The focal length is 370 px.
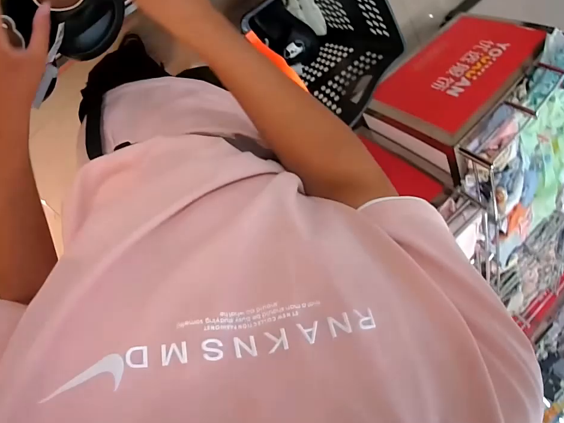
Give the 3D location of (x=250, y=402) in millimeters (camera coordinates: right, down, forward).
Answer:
(-12, 98, 172)

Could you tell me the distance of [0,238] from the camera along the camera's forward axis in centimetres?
31.1

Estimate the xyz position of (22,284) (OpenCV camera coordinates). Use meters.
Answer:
(-0.282, 0.089, 0.330)

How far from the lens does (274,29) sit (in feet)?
3.670

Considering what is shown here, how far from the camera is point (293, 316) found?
0.210 m

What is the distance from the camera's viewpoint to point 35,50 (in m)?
0.272

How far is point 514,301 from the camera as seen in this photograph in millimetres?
1620

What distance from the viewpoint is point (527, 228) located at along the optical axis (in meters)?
1.370

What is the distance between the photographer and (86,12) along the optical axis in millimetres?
361

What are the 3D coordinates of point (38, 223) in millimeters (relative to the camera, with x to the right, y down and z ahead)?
(-265, 17, 342)

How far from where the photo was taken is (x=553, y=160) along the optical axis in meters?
1.214

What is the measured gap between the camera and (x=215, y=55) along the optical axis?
1.135 ft
